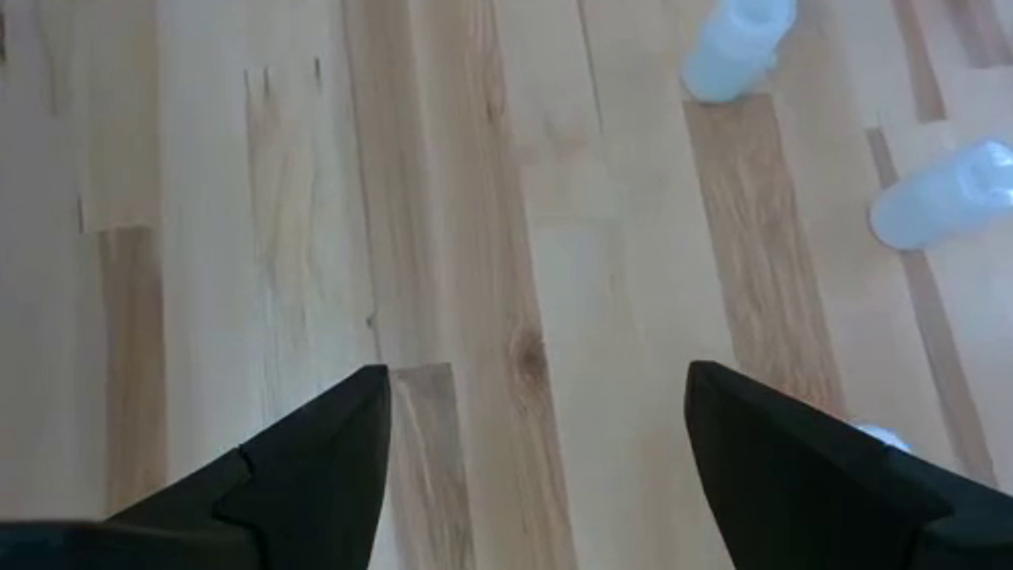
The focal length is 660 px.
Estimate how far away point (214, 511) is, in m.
0.06
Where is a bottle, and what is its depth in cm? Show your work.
Location: (971, 188)
Edge pixels: (933, 162), (964, 231)
Size in the image = √((964 - 933)² + (231 - 162)²) = 76 px
Actual size ≈ 3.2 cm
Depth = focal length · actual size / size in the image = 660 · 3.2 / 76 = 27.8 cm
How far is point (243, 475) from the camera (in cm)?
6.8
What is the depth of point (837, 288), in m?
0.31
